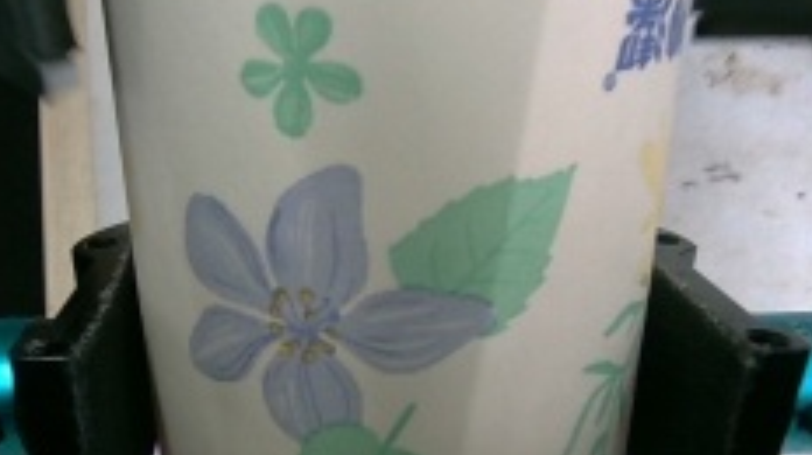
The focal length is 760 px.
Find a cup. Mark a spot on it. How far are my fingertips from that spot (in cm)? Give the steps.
Where the fingertips would meet: at (374, 358), depth ~ 11.2 cm
Cup: at (393, 57), depth ~ 6.1 cm
Forward = object depth - fingertip depth = 6.1 - 11.2 = -5.1 cm
Right of the fingertips ~ -0.2 cm
Down from the fingertips ~ -2.7 cm
Distance = sqrt(forward**2 + right**2 + down**2) = sqrt((-5.1)**2 + (-0.2)**2 + (-2.7)**2) = 5.8 cm
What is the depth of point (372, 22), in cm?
6.0
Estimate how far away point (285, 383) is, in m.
0.076
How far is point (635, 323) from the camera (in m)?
0.084
